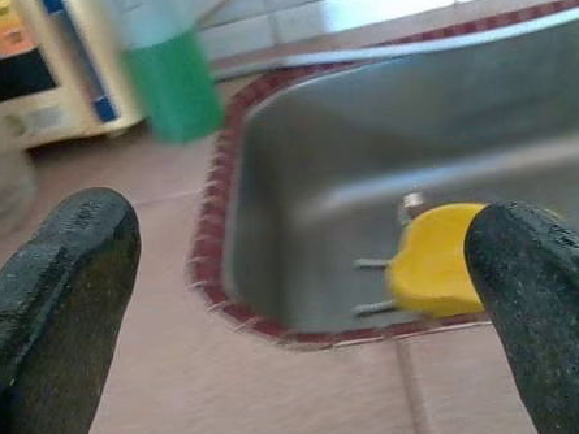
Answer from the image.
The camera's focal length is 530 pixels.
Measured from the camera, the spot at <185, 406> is 21.4 cm away.
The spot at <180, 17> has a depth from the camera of 36.5 cm.
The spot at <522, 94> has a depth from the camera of 48.5 cm.
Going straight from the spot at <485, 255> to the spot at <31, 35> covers 37.0 cm.
